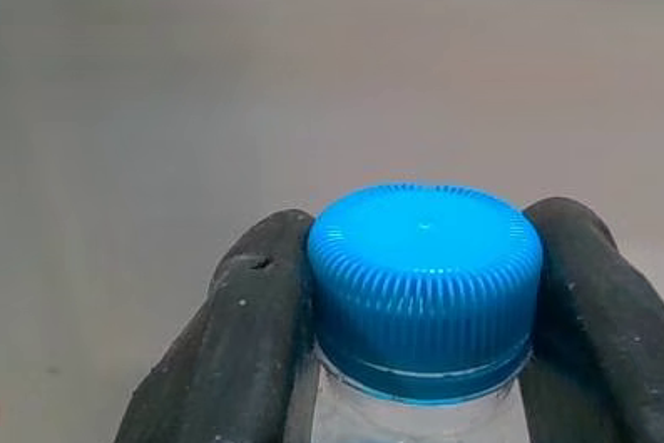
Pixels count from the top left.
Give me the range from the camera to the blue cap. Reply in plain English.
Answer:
Around 7.6 cm.
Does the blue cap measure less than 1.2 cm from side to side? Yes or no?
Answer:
no
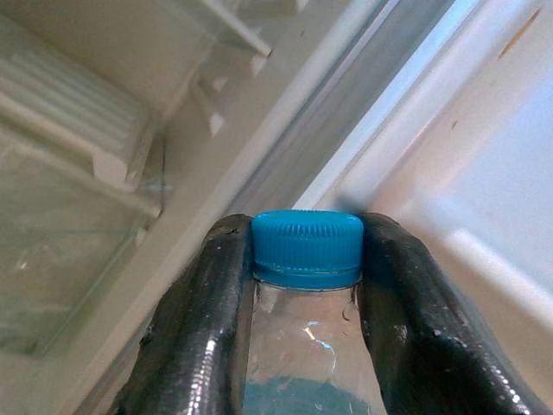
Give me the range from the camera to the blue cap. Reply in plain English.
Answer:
Around 8.2 cm.
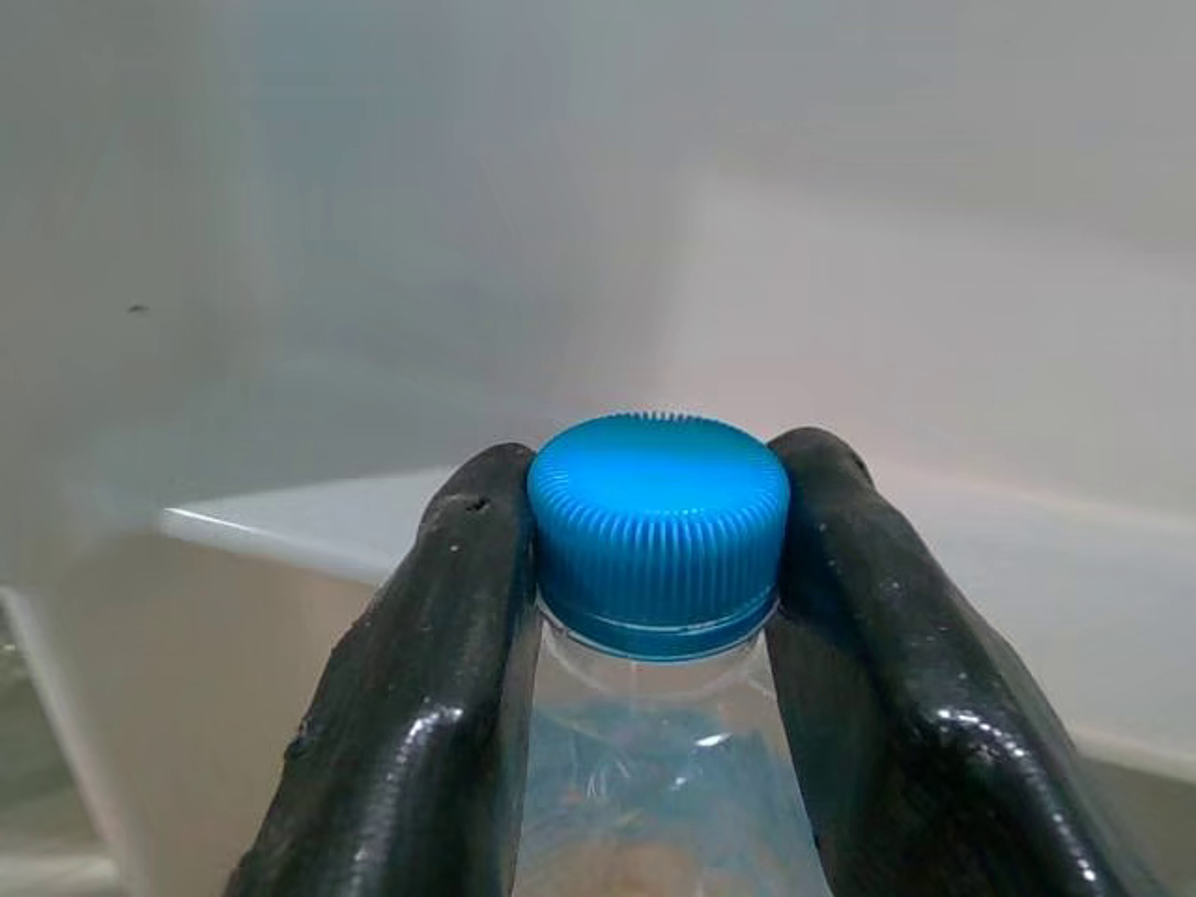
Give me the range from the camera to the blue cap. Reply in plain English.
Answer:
Around 7.6 cm.
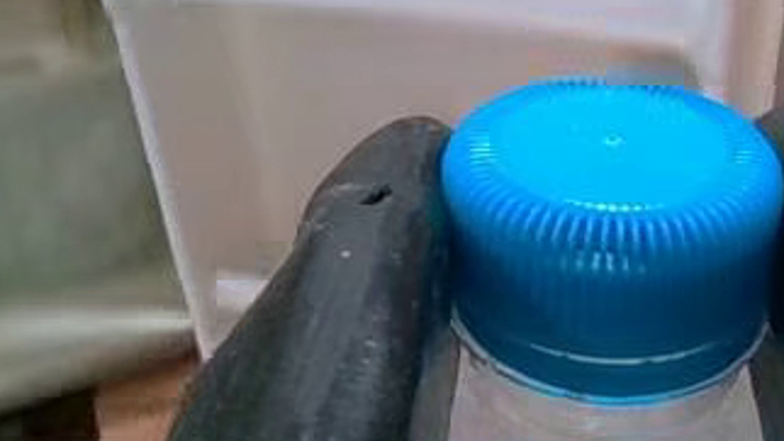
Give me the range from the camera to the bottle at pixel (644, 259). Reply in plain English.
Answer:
Around 7.6 cm.
